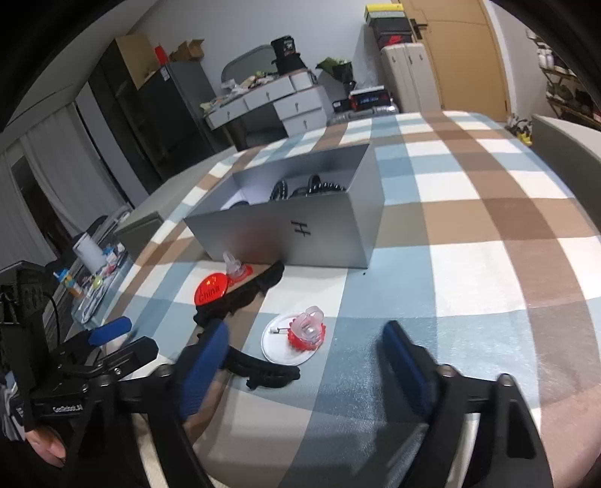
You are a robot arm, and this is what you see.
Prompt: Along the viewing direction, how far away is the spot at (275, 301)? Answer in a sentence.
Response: The z-distance from the camera to the spot at (275, 301) is 17.8 cm.

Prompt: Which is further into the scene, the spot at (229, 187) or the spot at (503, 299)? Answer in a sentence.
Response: From the camera's viewpoint, the farther of the spot at (229, 187) and the spot at (503, 299) is the spot at (229, 187).

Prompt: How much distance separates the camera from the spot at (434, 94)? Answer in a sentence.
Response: The z-distance from the camera to the spot at (434, 94) is 107.1 cm.

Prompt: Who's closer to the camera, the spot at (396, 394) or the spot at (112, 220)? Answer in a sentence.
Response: Comparing the spot at (396, 394) with the spot at (112, 220), the nearer to the camera is the spot at (396, 394).

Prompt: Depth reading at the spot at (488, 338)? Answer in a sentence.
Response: The spot at (488, 338) appears at a camera distance of 9.5 cm.

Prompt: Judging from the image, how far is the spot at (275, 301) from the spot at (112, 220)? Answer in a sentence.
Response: The real-world distance between the spot at (275, 301) and the spot at (112, 220) is approximately 185.7 cm.

